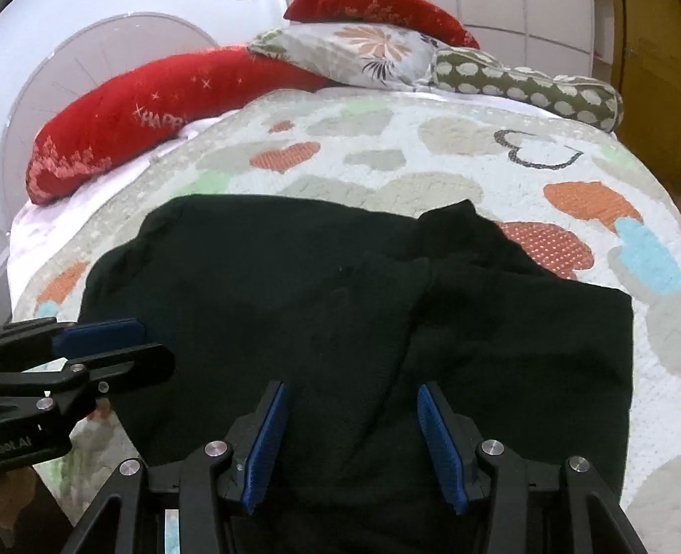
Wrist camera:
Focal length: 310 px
more remote of the point at (x=321, y=365) and the point at (x=425, y=194):
The point at (x=425, y=194).
depth of the point at (x=550, y=427):
9 centimeters.
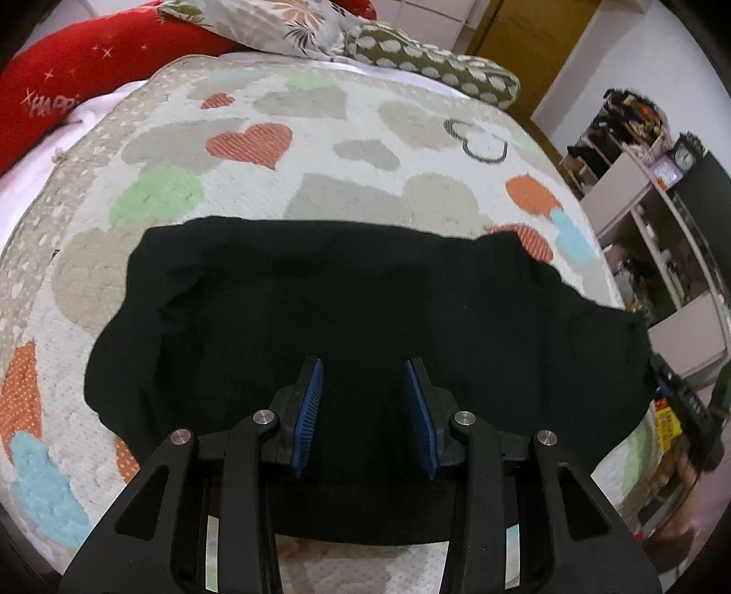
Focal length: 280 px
more remote of the point at (x=327, y=347) and the point at (x=533, y=165):
The point at (x=533, y=165).
depth of the point at (x=426, y=536):
10 centimeters.
